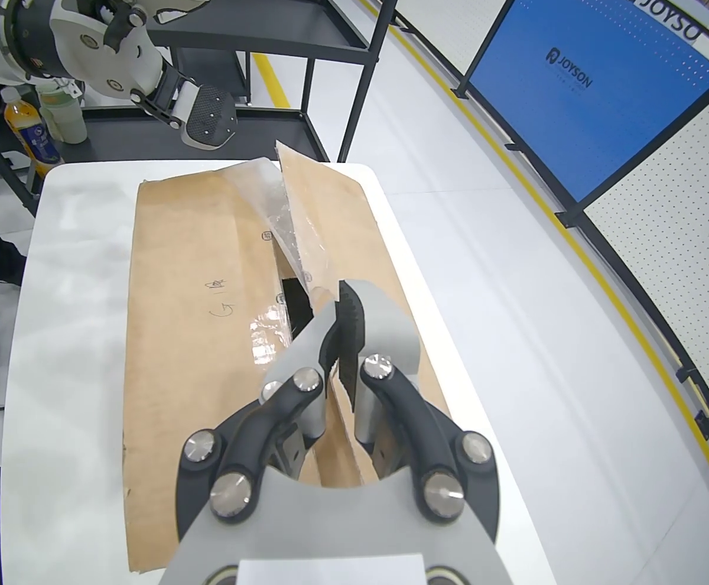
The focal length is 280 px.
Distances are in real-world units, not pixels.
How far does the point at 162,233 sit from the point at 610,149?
7.496 feet

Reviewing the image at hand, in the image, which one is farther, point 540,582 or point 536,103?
point 536,103

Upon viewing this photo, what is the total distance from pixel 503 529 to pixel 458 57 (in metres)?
2.954

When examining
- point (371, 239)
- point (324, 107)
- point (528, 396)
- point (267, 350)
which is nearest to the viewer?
point (267, 350)

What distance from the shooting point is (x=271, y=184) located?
0.955 feet

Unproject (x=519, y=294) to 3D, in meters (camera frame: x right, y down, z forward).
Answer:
(0.825, 0.018, 1.451)

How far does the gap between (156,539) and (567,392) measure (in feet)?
5.094

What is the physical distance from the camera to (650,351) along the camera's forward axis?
5.062 ft

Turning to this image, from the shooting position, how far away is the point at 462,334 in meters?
1.241

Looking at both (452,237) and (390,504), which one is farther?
(452,237)

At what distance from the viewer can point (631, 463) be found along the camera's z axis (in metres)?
1.185

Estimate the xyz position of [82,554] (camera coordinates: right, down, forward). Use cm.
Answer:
(-25.9, 25.1, 24.4)

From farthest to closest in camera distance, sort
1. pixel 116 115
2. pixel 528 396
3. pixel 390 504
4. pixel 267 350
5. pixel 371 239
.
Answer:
pixel 528 396
pixel 116 115
pixel 371 239
pixel 267 350
pixel 390 504

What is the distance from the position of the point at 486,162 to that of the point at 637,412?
5.473ft

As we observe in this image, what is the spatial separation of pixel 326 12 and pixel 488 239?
1.286 m

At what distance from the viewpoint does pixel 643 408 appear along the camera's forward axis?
4.398ft

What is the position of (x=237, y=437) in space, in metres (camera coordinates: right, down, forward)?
(-0.027, 0.034, 0.066)

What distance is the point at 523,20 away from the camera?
171.0cm

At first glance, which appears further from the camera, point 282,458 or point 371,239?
point 371,239

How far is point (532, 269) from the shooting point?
1.564 meters

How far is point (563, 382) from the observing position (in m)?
1.279

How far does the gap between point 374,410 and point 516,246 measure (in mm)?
1807

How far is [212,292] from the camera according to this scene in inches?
8.99
